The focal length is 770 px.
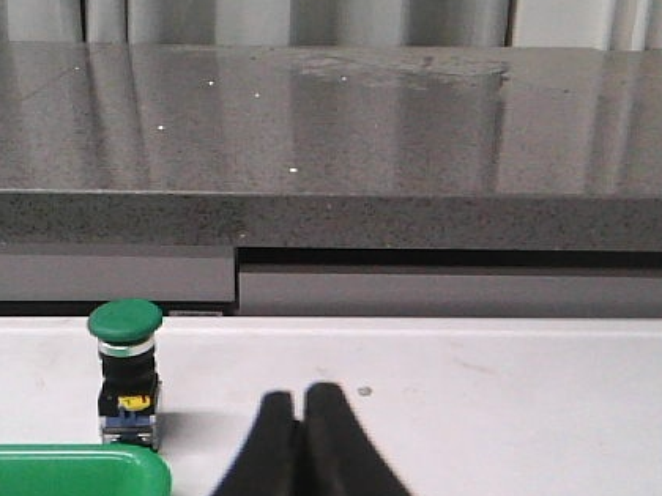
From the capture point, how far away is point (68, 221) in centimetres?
51.7

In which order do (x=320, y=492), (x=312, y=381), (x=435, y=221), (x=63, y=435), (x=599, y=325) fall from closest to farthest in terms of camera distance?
(x=320, y=492)
(x=63, y=435)
(x=312, y=381)
(x=435, y=221)
(x=599, y=325)

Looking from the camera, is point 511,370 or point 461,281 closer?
point 511,370

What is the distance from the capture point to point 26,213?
513mm

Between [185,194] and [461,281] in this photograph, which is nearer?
[185,194]

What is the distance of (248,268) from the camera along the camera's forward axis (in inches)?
21.82

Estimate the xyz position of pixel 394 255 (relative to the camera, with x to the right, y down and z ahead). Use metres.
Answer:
(0.046, 0.006, 0.564)

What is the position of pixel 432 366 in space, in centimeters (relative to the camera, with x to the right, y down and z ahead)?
(6.6, 7.7, 51.2)

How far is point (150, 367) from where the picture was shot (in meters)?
0.41

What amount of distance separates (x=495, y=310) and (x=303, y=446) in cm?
50.0

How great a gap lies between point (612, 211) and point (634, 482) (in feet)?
0.62

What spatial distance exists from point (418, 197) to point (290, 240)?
0.09m

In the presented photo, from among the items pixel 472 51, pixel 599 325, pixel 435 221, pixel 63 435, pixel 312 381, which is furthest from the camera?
pixel 472 51

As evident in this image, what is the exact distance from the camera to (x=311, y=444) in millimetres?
94

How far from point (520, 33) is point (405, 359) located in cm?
73.1

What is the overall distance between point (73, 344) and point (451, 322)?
26.5 centimetres

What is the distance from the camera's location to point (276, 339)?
53.6cm

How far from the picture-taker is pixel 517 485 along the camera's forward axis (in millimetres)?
411

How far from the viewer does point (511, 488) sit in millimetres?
410

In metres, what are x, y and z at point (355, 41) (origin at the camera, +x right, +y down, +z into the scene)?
(0.035, -0.299, 1.122)

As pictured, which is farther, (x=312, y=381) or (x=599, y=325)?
(x=599, y=325)

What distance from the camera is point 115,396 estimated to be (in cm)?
40.2

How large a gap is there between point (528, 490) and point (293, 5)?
81.1cm
